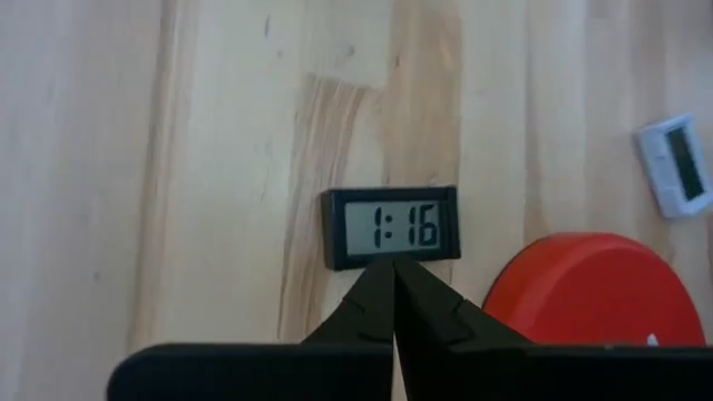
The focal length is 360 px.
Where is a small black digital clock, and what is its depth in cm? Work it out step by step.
Location: (392, 226)
Endpoints: (323, 230), (457, 221)
Apparent span = √((457 - 323)² + (230 - 221)²) = 134 px
Actual span ≈ 6.2 cm
Distance from the camera = focal length · actual span / apparent span = 360 · 6.2 / 134 = 16.7 cm
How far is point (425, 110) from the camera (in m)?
0.181
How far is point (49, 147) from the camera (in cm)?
12.8
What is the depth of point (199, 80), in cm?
14.6
